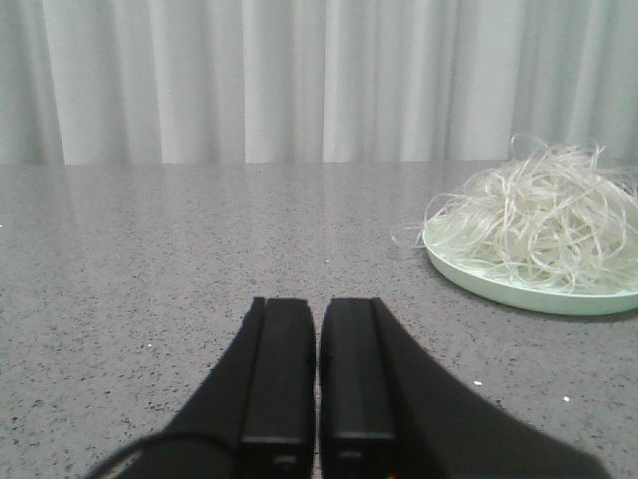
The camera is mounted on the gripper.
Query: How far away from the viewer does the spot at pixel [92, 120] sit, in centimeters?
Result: 77.8
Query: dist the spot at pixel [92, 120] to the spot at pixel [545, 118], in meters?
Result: 0.732
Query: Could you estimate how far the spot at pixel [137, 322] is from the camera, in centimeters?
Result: 32.8
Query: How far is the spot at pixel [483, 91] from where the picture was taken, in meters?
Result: 0.783
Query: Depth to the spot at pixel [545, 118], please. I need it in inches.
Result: 31.9
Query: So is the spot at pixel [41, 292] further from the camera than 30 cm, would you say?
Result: yes
